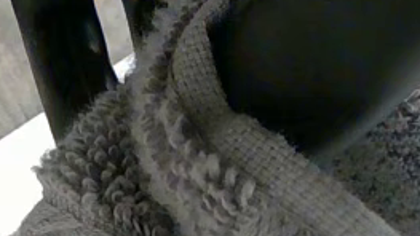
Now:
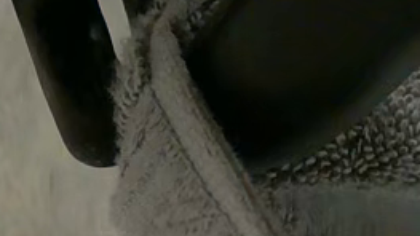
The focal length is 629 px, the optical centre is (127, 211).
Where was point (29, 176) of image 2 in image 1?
out of view
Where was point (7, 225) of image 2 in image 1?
out of view
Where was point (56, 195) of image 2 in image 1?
out of view
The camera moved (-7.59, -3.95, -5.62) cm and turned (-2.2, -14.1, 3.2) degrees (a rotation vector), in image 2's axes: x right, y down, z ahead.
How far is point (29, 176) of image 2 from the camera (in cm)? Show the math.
In image 1: out of view, so can't triangulate
Depth by eye ≈ 71.2 cm
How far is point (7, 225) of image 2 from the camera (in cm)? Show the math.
In image 1: out of view, so can't triangulate
Depth by eye ≈ 71.5 cm
